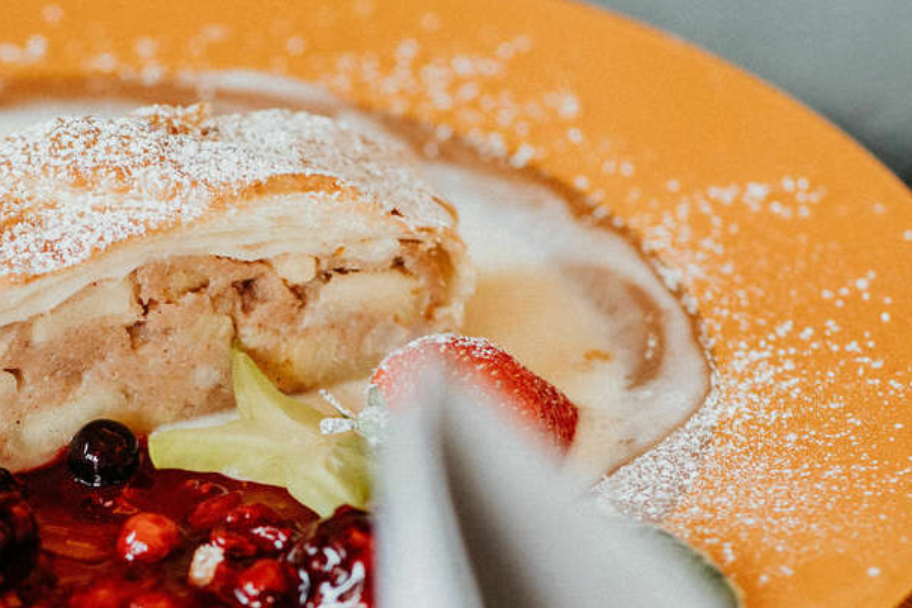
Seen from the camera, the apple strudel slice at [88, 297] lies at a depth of 524mm.
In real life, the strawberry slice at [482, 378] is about 32mm long.
